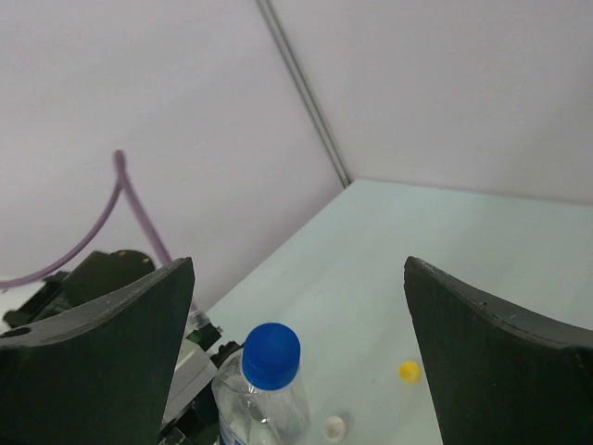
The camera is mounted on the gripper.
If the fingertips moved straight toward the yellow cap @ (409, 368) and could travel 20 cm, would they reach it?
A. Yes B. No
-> B. No
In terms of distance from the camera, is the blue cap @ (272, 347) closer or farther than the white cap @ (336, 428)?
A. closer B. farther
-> A. closer
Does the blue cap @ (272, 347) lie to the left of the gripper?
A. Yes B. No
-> A. Yes
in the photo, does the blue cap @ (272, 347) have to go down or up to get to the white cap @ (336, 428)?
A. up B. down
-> B. down
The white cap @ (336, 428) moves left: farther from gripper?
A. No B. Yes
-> A. No
